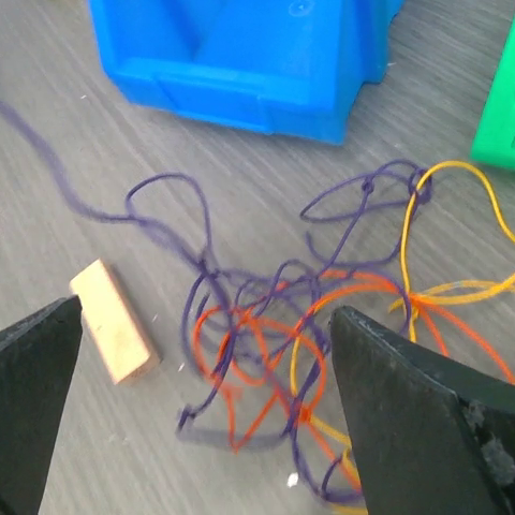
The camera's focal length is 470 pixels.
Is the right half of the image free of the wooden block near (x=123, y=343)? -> Yes.
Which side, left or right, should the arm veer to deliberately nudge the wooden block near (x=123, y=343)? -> Left.
